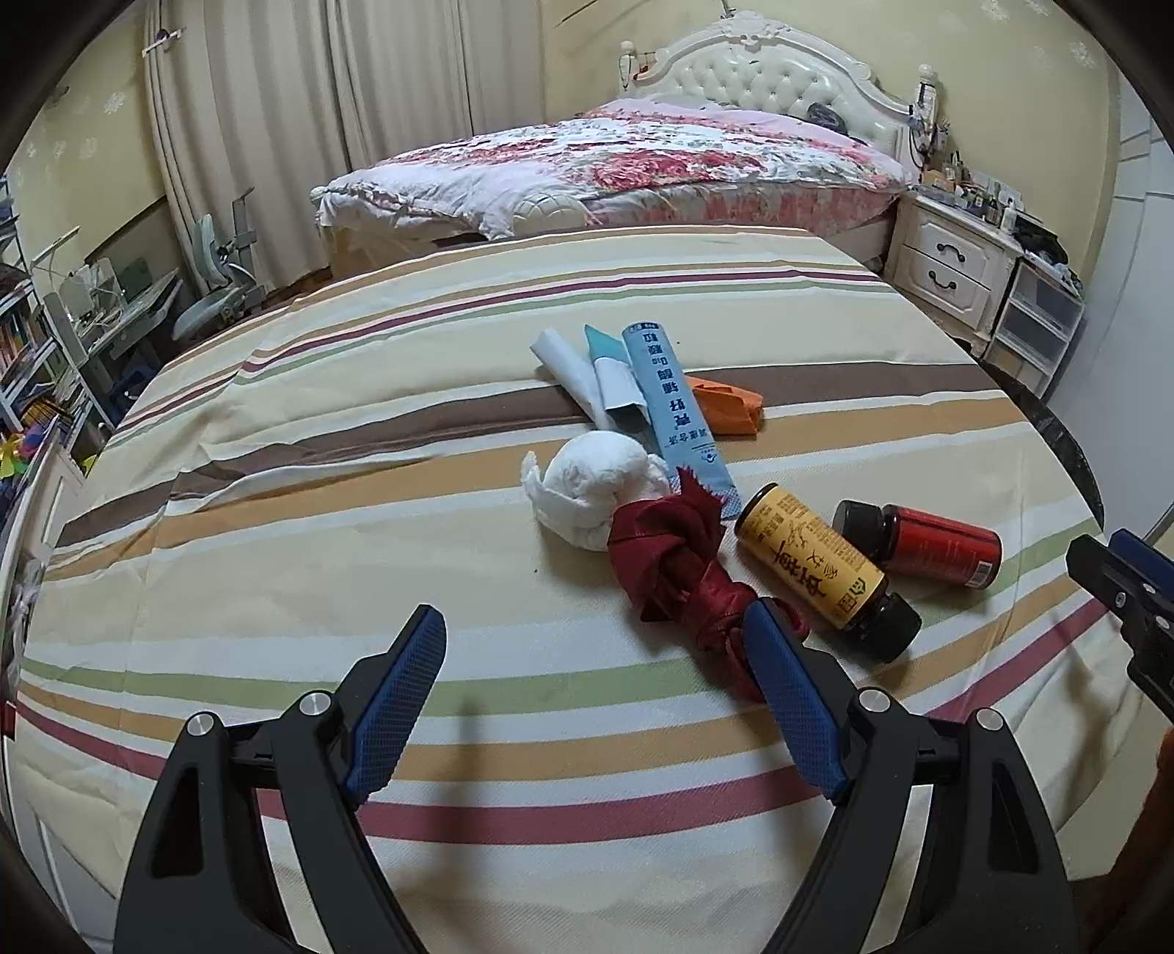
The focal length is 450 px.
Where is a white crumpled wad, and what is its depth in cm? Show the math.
Position in the image: (594, 487)
Opposite edges: (541, 525), (633, 439)
Apparent span = √((633 − 541)² + (525 − 439)²) = 126 px
True span ≈ 4.1 cm
Distance from the camera = focal length × true span / apparent span = 450 × 4.1 / 126 = 14.6 cm
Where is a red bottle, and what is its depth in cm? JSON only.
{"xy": [928, 545], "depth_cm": 12.4}
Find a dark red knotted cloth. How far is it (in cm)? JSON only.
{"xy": [682, 565], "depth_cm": 12.5}
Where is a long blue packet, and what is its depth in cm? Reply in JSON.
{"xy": [672, 408], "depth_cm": 17.1}
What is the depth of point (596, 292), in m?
0.28
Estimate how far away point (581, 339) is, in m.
0.24
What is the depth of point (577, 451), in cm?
14.0
